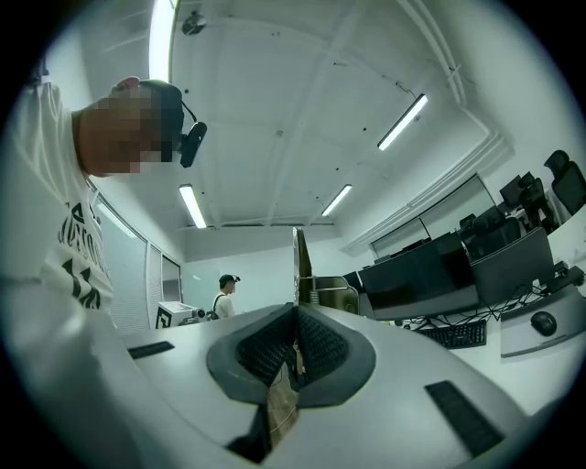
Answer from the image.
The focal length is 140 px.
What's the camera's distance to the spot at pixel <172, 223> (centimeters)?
254.9 cm
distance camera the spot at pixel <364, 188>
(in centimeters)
394.1 cm
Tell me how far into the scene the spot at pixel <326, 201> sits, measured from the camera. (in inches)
166.7 in
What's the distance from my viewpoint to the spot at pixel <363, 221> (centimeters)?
425.8 cm
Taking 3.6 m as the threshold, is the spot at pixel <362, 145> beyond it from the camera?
no
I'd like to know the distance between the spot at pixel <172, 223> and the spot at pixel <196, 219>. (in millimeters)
978 mm
